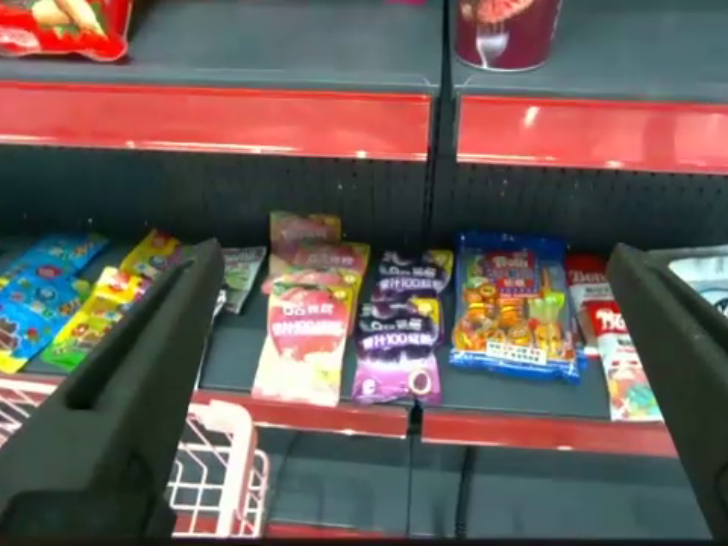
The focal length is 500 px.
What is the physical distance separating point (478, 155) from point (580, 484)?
874 millimetres

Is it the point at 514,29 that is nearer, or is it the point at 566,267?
the point at 514,29

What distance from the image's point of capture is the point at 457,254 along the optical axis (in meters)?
0.734

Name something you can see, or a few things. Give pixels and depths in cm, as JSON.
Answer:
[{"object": "cart", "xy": [228, 417], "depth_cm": 38.3}]

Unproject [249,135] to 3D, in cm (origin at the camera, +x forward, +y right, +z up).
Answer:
(32.3, -7.3, 8.8)

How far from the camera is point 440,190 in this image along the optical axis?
0.727 metres

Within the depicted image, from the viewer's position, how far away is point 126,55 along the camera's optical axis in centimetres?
35.2

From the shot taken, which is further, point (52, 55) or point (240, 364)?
point (240, 364)

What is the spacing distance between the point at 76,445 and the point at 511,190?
2.321 feet

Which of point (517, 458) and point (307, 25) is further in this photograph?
point (517, 458)

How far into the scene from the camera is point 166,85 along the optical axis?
0.319m

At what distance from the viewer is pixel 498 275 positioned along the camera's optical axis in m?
0.698

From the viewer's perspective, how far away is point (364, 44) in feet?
1.138

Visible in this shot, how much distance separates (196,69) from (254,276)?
18.19 inches

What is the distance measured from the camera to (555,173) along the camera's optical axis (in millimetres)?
684

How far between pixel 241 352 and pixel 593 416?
1.513 feet

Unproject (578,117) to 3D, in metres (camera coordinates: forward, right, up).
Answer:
(0.288, 0.128, 0.092)

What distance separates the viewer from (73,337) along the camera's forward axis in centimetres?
69.4
